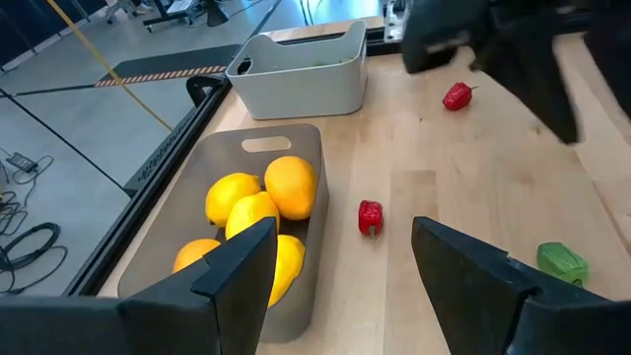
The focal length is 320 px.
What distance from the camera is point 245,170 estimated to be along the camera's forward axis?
14.64 inches

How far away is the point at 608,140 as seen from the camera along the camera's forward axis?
330 mm

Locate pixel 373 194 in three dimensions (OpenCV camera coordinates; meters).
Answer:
(0.060, 0.015, 0.352)

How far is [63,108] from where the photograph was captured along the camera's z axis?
9.485 ft

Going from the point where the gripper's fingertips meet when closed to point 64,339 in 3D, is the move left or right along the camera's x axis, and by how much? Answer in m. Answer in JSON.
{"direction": "left", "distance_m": 0.039}

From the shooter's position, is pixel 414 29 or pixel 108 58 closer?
pixel 414 29

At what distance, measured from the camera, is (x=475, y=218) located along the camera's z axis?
0.304 meters

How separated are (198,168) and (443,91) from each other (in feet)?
1.122

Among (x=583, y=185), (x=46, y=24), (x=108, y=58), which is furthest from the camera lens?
(x=46, y=24)

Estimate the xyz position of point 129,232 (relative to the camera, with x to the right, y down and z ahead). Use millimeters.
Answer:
(-226, 61, 381)

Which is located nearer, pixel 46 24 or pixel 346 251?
pixel 346 251

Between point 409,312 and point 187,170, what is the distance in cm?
25.3

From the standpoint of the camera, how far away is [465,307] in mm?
75

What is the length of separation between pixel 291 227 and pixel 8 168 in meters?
2.958

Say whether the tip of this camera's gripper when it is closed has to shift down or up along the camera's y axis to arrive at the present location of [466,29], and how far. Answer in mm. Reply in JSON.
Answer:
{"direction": "up", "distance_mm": 102}

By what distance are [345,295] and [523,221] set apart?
176mm

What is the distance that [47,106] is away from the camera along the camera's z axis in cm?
301.5

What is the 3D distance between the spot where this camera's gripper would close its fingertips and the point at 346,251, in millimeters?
208

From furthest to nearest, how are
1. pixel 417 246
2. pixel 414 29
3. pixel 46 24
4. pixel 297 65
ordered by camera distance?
pixel 46 24
pixel 297 65
pixel 414 29
pixel 417 246

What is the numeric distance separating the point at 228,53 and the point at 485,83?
2.866 metres

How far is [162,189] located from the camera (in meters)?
0.430

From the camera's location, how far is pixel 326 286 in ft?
0.954

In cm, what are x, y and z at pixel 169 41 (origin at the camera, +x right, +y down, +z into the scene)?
(-167.2, -155.9, 355.5)

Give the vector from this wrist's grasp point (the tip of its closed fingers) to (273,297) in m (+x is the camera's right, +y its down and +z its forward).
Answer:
(-0.044, 0.070, 0.134)

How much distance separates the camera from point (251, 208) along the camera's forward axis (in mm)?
297

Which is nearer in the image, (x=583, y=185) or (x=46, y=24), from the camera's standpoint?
(x=583, y=185)

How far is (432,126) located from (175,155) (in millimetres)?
357
